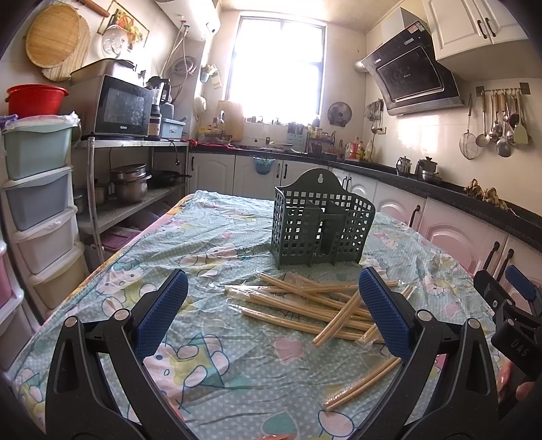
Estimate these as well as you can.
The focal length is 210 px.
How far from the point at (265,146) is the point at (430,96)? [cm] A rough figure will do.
172

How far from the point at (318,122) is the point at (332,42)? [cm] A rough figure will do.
119

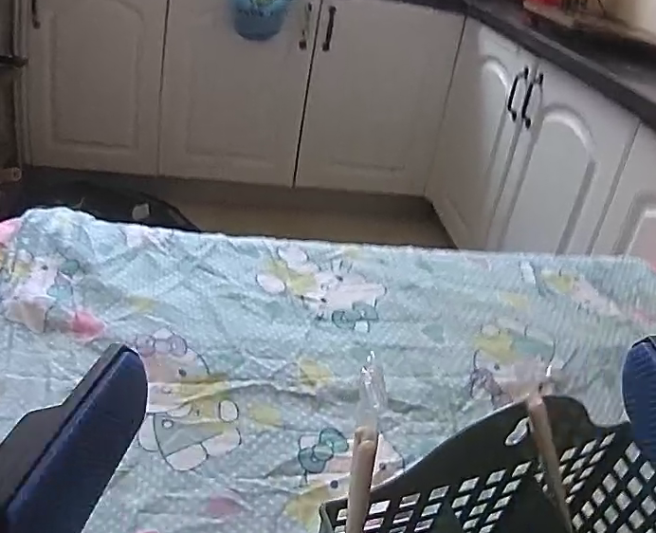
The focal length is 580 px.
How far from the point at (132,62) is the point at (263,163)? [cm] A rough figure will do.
49

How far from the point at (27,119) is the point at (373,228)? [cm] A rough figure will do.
109

